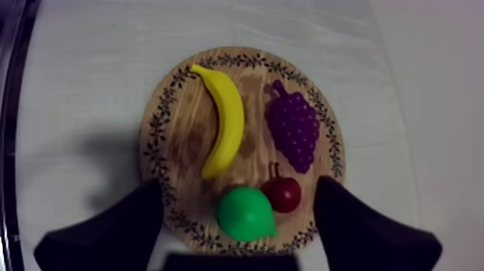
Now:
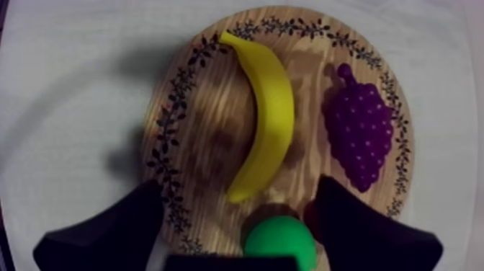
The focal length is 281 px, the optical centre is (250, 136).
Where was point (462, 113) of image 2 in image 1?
[386, 116]
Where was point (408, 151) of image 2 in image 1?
[338, 144]
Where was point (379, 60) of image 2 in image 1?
[306, 79]
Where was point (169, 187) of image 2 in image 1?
[159, 169]
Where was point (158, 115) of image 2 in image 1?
[151, 119]
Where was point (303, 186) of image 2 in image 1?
[257, 171]
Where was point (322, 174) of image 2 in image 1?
[270, 162]
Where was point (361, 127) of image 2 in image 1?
[293, 121]
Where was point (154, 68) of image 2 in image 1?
[146, 89]
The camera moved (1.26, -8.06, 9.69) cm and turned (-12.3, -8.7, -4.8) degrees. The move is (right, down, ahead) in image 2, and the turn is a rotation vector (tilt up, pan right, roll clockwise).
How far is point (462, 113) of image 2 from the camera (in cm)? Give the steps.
In image 1: (386, 116)
Lens distortion: too large to triangulate
Depth by eye ≈ 35.1 cm
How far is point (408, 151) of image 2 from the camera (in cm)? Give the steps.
In image 1: (338, 144)
Lens distortion: too large to triangulate
Depth by eye ≈ 29.8 cm
